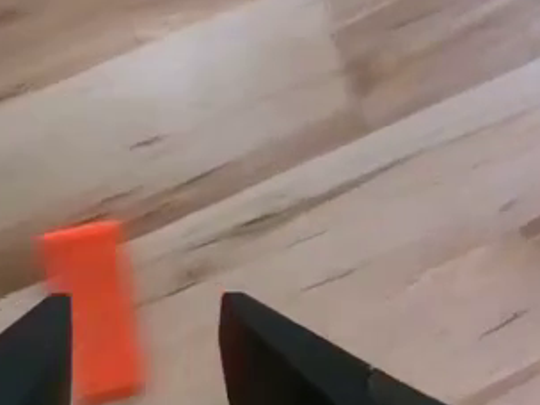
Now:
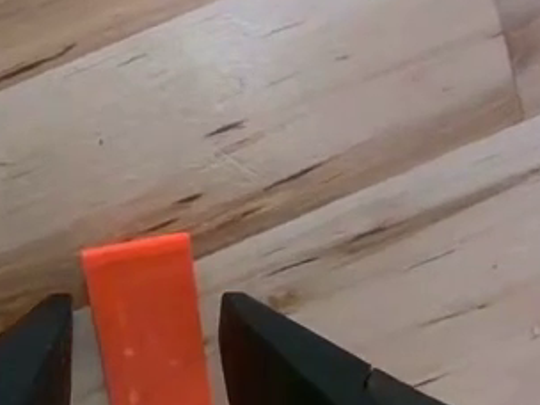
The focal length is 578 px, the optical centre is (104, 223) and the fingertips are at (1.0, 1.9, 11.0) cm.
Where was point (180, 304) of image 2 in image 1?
[118, 276]
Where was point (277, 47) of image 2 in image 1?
[183, 82]
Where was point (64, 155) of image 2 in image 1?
[26, 164]
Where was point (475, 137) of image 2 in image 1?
[334, 146]
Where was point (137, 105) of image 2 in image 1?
[79, 126]
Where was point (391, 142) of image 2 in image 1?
[272, 151]
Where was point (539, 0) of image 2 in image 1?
[370, 48]
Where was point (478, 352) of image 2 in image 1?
[348, 309]
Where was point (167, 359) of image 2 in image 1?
[106, 320]
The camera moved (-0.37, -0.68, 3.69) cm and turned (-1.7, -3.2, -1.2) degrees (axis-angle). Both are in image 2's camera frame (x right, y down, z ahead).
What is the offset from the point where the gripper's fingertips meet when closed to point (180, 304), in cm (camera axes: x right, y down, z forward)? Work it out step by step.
Same point in image 1: (118, 276)
Lens distortion: small
With the camera's turn undone = (118, 276) rotated by (1.7, 3.2, 1.2) degrees = (149, 259)
Shift in y = 259 − 304 = -45 px
Pixels from centre = 259 − 223 = 36 px
Depth = (focal length × move down − pixels from centre × move ahead) / shift = (578 × (-0.68) − 36 × 3.69) / (-45) = (-393.04 − 132.84) / (-45) = -525.88 / (-45) = 11.7 cm
Right of the camera = (x − centre x) × depth / focal length = (180 − 104) × 11.7 / 578 = 1.5 cm
Down from the camera = (y − centre y) × depth / focal length = (304 − 223) × 11.7 / 578 = 1.6 cm
Offset = (right, down, depth) − fingertips = (1.5, 1.6, 11.7) − (1.0, 1.9, 11.0) = (0.5, -0.3, 0.7) cm
Between the fingers? maybe
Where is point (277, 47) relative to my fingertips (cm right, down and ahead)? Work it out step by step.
Same point in image 1: (183, 82)
Lens distortion: small
With the camera's turn undone = (183, 82) rotated by (1.7, 3.2, 1.2) degrees = (220, 64)
Shift in x = 220 − 277 = -57 px
Pixels from centre = 220 − 104 = 116 px
Depth = (focal length × move right − pixels from centre × move ahead) / shift = (578 × (-0.37) − 116 × 3.69) / (-57) = (-213.86 − 428.04) / (-57) = -641.9 / (-57) = 11.3 cm
Right of the camera = (x − centre x) × depth / focal length = (277 − 104) × 11.3 / 578 = 3.4 cm
Down from the camera = (y − centre y) × depth / focal length = (47 − 223) × 11.3 / 578 = -3.4 cm
Offset = (right, down, depth) − fingertips = (3.4, -3.4, 11.3) − (1.0, 1.9, 11.0) = (2.4, -5.3, 0.3) cm
Between the fingers? no
